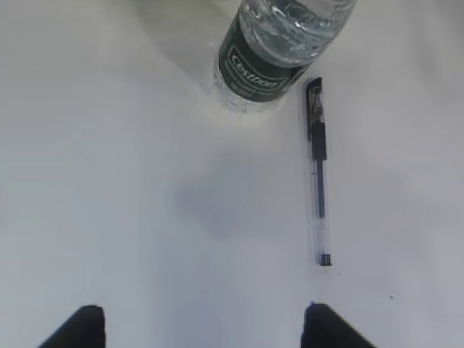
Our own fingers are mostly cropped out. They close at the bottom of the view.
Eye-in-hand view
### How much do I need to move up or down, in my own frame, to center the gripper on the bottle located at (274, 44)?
6.3 cm up.

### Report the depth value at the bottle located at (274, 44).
28.7 cm.

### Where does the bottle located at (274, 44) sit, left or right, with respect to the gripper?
Right.

